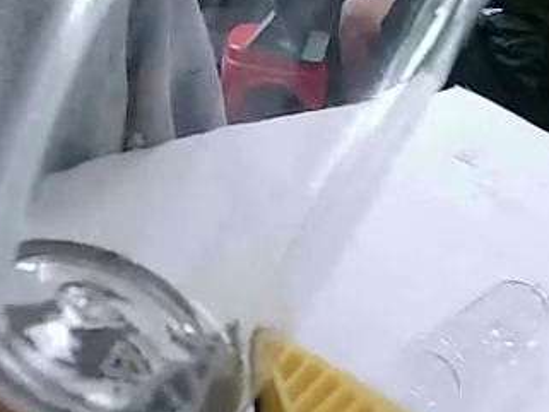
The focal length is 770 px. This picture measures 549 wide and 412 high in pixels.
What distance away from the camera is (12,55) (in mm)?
509

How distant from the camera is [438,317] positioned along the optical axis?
451 millimetres

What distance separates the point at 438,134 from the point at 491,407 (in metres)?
0.357

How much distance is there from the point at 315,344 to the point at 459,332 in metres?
0.085

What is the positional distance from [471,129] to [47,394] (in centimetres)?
65.7

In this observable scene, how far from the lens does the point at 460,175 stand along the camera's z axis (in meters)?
0.627

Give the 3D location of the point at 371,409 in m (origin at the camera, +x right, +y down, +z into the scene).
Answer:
(0.014, 0.029, 0.110)

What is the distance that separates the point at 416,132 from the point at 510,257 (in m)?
0.212

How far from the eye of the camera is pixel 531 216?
0.572 m

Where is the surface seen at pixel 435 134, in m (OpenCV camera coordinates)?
(0.147, -0.066, 0.699)

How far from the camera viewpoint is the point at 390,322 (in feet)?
1.455

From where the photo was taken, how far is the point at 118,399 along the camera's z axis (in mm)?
106

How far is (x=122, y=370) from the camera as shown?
109 millimetres

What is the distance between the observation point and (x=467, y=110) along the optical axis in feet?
2.494

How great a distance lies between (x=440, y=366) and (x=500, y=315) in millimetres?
66

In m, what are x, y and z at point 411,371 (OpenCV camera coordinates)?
(0.072, 0.087, 0.407)

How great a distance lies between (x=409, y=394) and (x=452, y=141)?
348 millimetres

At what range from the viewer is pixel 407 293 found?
47.1 centimetres
